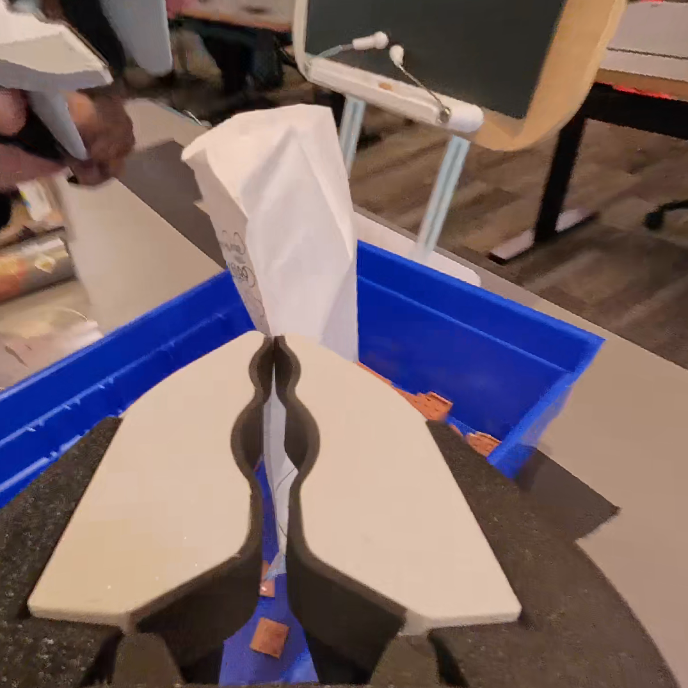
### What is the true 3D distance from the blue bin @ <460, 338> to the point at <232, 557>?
291 millimeters

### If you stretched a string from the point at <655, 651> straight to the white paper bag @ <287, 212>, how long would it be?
113 millimeters

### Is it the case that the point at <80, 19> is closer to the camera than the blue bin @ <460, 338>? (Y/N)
Y

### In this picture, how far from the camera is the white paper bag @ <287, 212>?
136 millimeters

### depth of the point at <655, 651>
64 millimeters

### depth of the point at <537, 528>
78 millimeters

